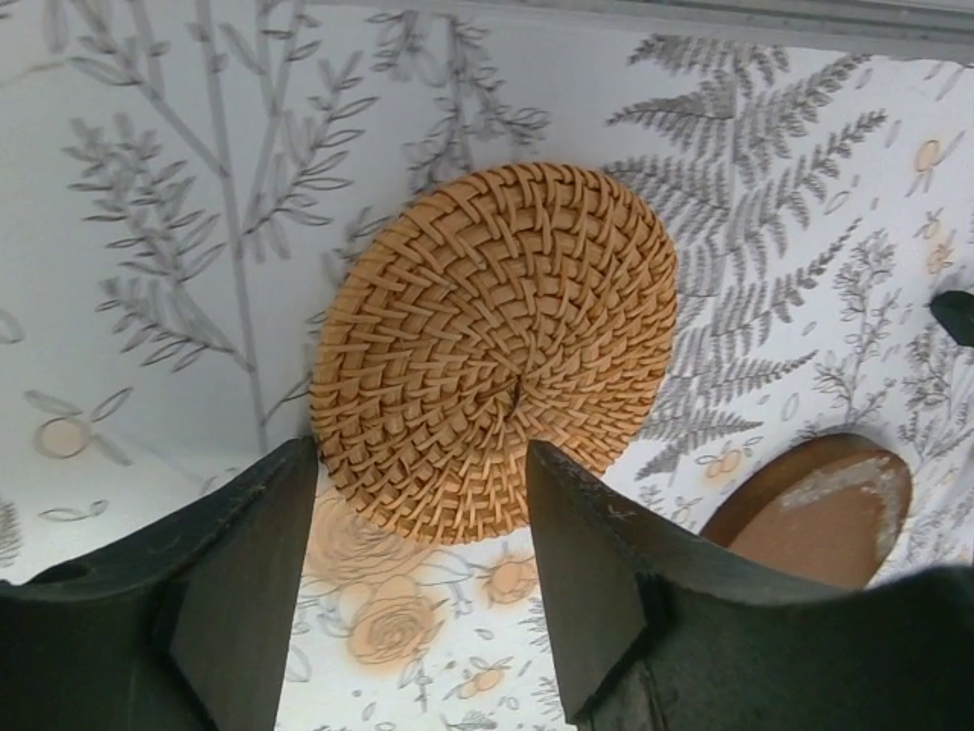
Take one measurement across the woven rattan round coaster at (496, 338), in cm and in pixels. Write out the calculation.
Physical span ~ 9.7 cm
Edges: (325, 463), (662, 230)
Span in the image = sqrt((662 - 325)**2 + (463 - 230)**2) = 410 px
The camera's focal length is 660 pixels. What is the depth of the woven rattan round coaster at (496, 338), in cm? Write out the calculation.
Distance = focal length * physical span / span in the image = 660 * 9.7 / 410 = 15.6 cm
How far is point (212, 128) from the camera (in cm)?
11.4
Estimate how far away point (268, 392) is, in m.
0.141
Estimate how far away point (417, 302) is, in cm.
14.0
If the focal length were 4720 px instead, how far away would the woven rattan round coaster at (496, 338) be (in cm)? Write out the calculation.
Distance = focal length * physical span / span in the image = 4720 * 9.7 / 410 = 111.7 cm
